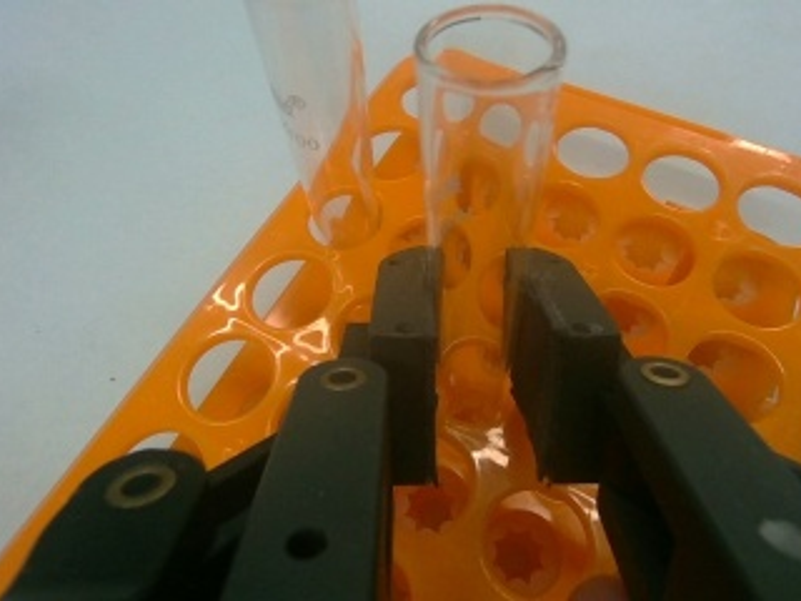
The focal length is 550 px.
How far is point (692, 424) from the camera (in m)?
0.064
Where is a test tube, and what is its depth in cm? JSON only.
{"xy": [306, 31], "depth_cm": 7.1}
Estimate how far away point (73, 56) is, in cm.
23.8
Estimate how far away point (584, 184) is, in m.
0.131
